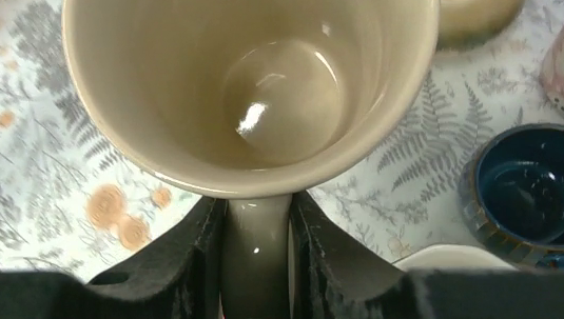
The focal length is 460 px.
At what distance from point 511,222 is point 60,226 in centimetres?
37.5

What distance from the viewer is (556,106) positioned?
13.23 inches

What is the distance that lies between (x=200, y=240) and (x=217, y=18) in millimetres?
90

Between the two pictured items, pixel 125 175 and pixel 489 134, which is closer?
pixel 489 134

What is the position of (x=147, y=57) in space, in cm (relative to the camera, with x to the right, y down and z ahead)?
(-4.1, -3.1, 13.6)

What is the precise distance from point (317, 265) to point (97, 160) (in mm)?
389

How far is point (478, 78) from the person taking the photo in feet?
1.170

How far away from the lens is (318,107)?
169 mm

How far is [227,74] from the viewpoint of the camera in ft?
0.573

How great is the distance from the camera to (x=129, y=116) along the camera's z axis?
4.62 inches

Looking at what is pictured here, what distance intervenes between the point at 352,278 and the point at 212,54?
0.373ft

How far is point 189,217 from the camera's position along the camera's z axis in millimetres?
111

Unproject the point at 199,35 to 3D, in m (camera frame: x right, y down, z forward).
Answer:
(-0.029, -0.043, 0.156)

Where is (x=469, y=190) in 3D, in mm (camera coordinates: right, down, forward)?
(112, 18, 279)

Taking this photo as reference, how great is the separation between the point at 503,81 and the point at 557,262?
149 millimetres

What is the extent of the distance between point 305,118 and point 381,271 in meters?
0.098

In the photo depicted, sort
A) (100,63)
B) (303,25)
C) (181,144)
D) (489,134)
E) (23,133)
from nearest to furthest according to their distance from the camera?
(100,63)
(181,144)
(303,25)
(489,134)
(23,133)

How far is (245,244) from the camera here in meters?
0.122

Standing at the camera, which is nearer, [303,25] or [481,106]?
[303,25]

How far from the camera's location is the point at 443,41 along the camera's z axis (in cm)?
31.5

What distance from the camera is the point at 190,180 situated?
0.102 metres

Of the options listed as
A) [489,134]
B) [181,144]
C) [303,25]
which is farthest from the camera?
[489,134]

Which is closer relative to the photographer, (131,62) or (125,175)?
(131,62)
